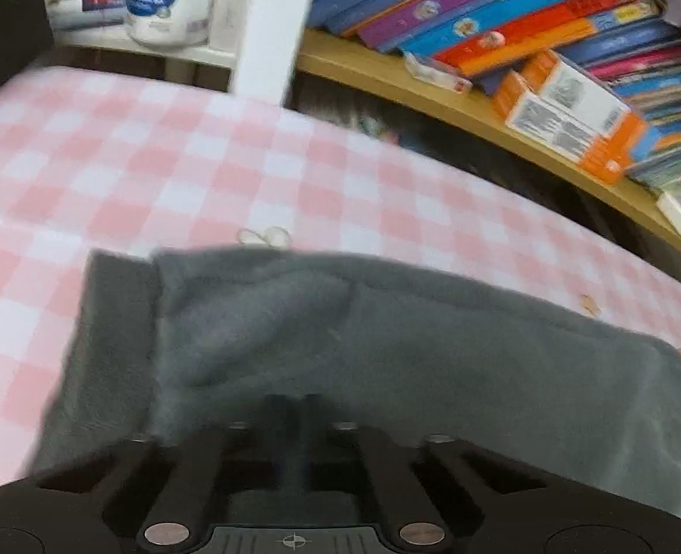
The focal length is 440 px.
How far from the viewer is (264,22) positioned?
27.9 centimetres

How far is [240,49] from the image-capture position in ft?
1.013

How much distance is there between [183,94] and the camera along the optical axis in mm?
312

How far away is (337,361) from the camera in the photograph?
0.178 m

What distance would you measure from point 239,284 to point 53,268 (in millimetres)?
93

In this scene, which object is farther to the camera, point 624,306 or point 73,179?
point 624,306

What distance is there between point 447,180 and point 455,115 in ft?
0.218

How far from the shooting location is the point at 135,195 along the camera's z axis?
0.223m

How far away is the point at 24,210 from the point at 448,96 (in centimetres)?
34.6

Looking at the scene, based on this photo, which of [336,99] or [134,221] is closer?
[134,221]

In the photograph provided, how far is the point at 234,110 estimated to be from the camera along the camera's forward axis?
313mm

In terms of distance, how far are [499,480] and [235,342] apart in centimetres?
11.5

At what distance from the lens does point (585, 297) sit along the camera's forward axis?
30.4 centimetres

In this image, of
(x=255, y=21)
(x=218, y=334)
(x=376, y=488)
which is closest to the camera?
(x=376, y=488)

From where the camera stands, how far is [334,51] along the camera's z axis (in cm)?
35.0

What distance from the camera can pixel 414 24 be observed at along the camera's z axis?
343mm

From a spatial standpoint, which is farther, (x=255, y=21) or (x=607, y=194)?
(x=607, y=194)

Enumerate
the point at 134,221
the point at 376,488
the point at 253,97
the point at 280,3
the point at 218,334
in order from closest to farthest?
the point at 376,488 → the point at 218,334 → the point at 134,221 → the point at 280,3 → the point at 253,97

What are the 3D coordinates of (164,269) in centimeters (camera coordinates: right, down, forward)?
(-7.7, -0.4, 17.9)

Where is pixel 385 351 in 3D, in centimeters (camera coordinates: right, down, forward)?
(2.0, 3.2, 18.9)

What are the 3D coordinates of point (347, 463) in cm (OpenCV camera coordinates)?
(0.2, 4.2, 9.2)

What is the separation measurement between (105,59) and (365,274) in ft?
1.131

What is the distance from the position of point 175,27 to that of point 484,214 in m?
0.304
